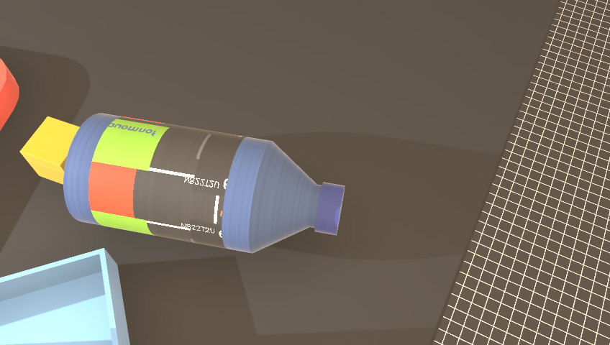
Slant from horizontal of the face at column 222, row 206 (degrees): 43
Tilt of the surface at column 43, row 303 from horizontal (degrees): 0
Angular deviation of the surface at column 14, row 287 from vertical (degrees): 0
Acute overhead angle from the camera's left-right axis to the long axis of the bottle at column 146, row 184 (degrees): 11
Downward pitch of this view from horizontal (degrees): 58
